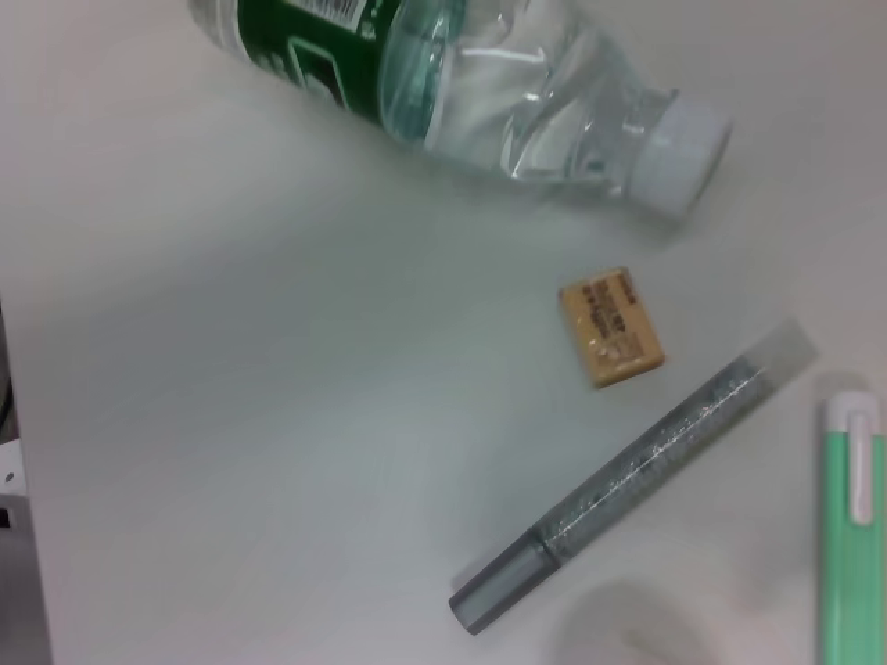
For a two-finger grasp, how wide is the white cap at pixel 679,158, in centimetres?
2.0 cm
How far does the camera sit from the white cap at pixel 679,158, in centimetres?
24.2 cm
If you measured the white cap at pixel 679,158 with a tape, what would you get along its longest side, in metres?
0.032 m
